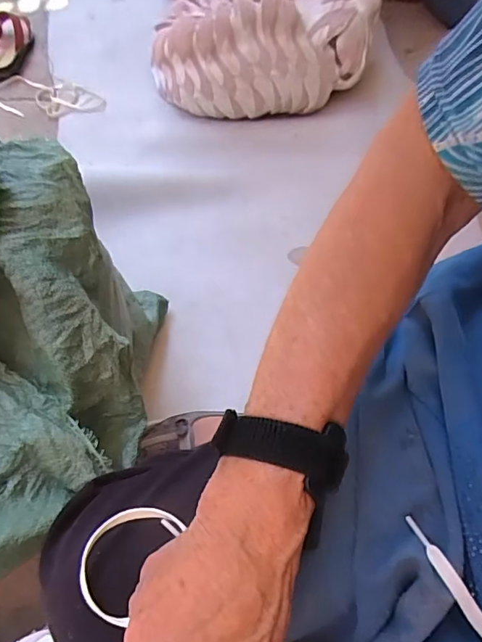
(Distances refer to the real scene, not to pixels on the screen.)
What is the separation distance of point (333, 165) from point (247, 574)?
3.248ft

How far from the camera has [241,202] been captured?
1.032 meters

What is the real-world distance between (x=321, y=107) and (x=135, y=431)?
89.9cm

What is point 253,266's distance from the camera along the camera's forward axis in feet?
3.198

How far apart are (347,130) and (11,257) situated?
2.811 feet

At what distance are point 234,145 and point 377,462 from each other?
94.1 cm

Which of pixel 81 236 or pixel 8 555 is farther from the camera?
pixel 81 236

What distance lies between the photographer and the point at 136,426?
559mm

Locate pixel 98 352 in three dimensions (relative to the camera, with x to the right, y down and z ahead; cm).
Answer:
(-15.1, 3.7, 51.4)

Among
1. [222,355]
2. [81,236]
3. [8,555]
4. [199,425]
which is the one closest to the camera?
[8,555]

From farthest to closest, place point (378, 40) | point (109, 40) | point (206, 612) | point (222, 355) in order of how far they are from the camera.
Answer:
1. point (109, 40)
2. point (378, 40)
3. point (222, 355)
4. point (206, 612)

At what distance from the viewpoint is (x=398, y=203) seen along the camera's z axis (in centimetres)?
24.6

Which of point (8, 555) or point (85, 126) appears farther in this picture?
point (85, 126)

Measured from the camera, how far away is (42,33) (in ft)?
4.553

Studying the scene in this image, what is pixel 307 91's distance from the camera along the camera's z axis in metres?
1.137

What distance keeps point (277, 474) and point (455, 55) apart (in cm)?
19.7

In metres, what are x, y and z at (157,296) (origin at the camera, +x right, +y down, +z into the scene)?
(-0.140, -0.034, 0.827)

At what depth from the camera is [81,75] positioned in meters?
1.328

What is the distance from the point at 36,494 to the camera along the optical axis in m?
0.464

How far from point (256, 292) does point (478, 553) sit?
72.4 cm

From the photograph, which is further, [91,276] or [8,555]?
[91,276]

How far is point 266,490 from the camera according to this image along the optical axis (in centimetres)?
21.3

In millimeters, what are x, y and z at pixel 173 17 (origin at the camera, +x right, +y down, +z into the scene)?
(-159, -670, 1230)
